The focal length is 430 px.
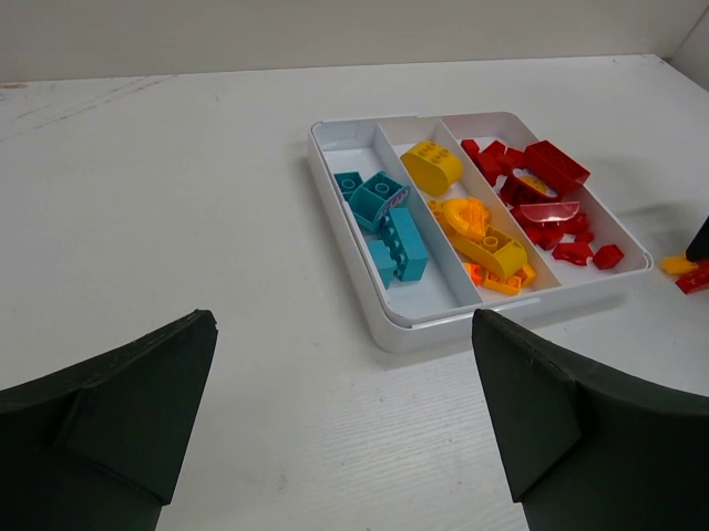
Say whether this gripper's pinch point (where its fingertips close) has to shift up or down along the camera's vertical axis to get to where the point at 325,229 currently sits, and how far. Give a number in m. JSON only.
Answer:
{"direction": "up", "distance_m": 0.058}

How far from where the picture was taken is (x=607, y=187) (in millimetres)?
531

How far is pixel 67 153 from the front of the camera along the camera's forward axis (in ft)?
1.505

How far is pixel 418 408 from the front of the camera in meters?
0.330

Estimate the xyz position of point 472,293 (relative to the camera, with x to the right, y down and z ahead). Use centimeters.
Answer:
(9.6, 1.8, 36.1)

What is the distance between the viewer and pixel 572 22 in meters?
0.696

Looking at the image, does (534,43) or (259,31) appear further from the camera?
(534,43)

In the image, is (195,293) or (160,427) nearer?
(160,427)

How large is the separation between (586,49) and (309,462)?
813mm

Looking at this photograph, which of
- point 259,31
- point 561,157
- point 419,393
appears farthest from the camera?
point 259,31

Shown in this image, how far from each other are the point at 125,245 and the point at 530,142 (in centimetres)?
45.7

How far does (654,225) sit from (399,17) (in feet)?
1.411

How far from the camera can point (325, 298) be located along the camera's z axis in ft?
1.253

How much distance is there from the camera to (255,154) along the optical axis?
1.612ft

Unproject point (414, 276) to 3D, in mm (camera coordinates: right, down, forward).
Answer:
(51, 4, 388)

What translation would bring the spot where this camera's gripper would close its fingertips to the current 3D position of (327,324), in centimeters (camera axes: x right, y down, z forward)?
(-2.0, 2.8, 21.7)

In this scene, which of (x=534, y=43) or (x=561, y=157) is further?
(x=534, y=43)

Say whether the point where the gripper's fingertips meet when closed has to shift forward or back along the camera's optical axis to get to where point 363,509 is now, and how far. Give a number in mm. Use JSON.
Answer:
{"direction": "forward", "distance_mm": 134}

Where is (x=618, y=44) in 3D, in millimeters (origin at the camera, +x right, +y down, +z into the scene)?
(463, -403, 760)

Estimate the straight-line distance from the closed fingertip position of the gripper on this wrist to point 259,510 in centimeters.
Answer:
19.5

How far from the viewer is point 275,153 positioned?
497 mm

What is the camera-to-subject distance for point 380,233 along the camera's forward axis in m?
0.414

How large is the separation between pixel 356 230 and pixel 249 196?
5.57 inches

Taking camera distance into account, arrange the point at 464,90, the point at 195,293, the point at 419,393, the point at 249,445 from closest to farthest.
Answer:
the point at 249,445 → the point at 419,393 → the point at 195,293 → the point at 464,90

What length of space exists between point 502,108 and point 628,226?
0.243m

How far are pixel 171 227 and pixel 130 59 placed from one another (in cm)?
28.6

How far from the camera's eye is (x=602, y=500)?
0.241 feet
